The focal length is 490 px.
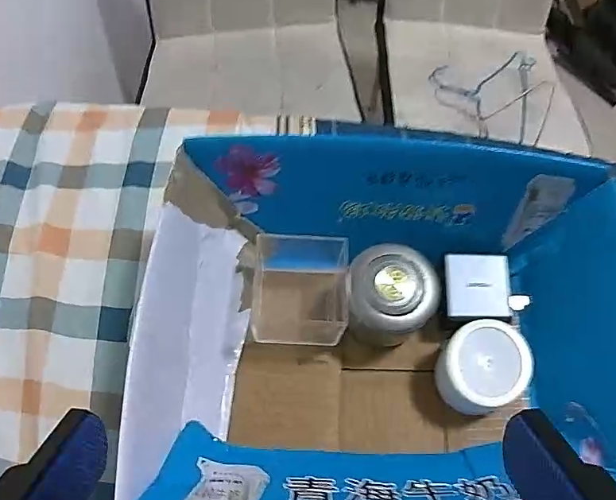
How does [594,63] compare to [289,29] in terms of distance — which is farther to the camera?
[594,63]

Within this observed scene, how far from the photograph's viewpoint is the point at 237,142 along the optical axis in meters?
0.338

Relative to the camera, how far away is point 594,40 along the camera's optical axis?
143.7 cm

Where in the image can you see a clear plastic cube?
(300, 298)

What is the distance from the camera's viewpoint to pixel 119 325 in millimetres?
392

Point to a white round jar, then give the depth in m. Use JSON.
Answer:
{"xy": [485, 366], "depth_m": 0.338}

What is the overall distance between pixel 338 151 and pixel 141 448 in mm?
239

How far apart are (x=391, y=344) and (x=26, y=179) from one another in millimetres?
402

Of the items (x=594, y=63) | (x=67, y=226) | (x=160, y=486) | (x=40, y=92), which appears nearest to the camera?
(x=160, y=486)

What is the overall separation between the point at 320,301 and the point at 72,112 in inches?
14.07

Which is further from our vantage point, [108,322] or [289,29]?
[289,29]

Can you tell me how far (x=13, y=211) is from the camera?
434 mm

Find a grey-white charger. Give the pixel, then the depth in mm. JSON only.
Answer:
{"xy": [474, 284], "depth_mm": 372}

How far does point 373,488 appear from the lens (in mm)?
294

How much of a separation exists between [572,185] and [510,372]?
155mm

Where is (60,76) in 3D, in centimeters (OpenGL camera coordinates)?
(-52.6, 37.6, -90.0)

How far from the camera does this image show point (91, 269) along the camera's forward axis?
413 mm

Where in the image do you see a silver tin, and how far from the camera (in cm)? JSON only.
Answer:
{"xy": [393, 292], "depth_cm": 34.9}

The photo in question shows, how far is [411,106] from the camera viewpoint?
89.1 centimetres

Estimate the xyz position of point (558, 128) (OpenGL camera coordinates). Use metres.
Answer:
(0.515, 0.254, -0.888)

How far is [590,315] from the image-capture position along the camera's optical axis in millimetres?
332
